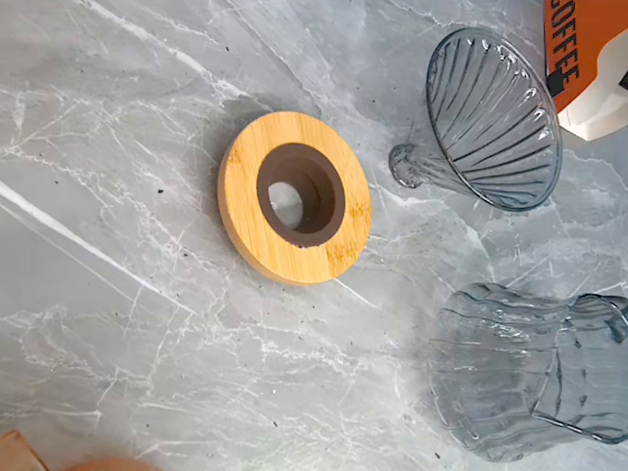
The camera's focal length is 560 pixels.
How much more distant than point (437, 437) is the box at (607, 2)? 91 mm.
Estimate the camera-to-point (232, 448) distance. 308 mm from the camera.
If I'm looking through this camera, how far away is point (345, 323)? Around 363 mm.
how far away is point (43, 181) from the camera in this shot Roughly 285 mm from the viewpoint.
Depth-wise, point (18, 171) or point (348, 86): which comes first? It looks like point (18, 171) is nearer.
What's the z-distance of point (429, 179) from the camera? Maybe 374 mm.
